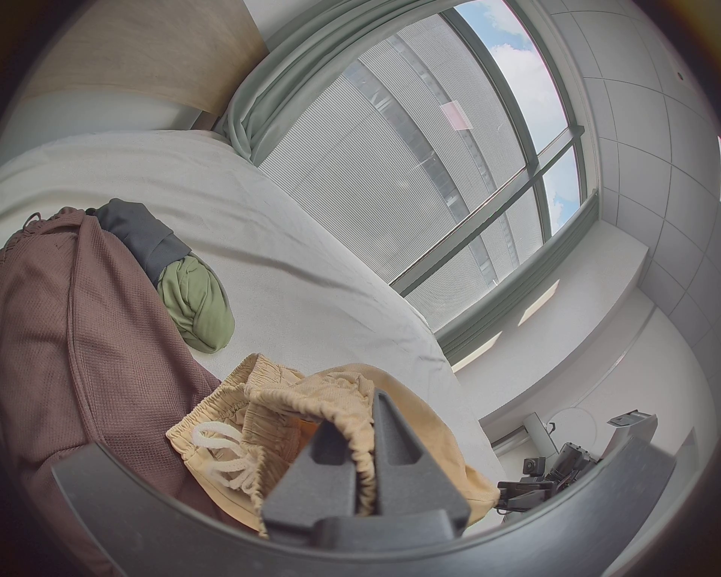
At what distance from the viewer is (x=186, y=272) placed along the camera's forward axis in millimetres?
193

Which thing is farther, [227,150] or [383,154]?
[383,154]

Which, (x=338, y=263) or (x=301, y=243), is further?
(x=338, y=263)

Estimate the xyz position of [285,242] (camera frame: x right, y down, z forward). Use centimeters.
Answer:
(-22.5, -13.7, 55.6)

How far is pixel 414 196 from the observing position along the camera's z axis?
4.017 ft

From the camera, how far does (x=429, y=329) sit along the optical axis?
1530mm

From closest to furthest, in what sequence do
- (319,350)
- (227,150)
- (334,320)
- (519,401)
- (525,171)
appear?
(319,350), (334,320), (227,150), (525,171), (519,401)

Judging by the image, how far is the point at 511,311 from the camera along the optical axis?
1804mm

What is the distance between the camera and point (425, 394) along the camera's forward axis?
0.602m

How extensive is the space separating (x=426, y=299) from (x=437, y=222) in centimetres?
64.1

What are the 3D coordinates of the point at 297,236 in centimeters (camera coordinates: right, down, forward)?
(-22.5, -18.6, 67.1)

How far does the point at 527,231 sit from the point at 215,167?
7.569 feet

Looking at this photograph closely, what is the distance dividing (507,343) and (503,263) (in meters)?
0.835

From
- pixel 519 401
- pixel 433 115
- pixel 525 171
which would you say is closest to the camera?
pixel 433 115

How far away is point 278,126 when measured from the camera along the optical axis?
0.728 meters

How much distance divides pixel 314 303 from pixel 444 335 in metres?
1.676

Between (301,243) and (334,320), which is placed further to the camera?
(301,243)

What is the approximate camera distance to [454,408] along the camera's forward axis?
71.3 centimetres

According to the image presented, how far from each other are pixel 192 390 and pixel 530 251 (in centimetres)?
247.3

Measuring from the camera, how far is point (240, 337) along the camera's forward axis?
25.3 cm

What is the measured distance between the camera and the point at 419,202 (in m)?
1.258

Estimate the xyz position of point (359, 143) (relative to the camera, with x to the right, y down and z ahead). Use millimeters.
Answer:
(-6, -841, 970)

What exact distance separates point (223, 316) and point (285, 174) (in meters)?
1.059
